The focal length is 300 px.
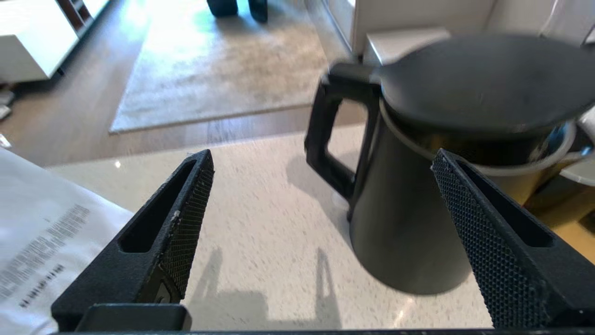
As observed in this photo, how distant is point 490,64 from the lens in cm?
18.1

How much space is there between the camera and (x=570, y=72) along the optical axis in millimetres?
159

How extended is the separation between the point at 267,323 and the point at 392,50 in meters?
1.67

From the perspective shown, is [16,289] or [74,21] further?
[74,21]

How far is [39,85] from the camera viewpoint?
222.0cm

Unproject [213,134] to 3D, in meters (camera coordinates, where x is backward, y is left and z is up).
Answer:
(-1.758, 0.493, 0.208)

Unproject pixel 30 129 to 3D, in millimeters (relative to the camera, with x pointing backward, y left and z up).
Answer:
(-1890, 1704, 258)

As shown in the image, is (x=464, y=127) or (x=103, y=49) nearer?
(x=464, y=127)

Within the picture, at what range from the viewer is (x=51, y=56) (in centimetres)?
204.8

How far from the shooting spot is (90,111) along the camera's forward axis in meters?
1.98

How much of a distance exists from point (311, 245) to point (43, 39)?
2578 mm

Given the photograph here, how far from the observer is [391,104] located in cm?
18.5

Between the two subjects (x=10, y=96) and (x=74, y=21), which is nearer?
(x=10, y=96)

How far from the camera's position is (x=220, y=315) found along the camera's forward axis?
289 mm

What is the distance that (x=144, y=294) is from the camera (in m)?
0.07

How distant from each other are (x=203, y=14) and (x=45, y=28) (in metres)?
1.28

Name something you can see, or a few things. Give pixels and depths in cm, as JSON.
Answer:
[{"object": "black kettle", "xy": [409, 214], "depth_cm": 21.7}]

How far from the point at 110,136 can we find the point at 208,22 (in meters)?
1.53
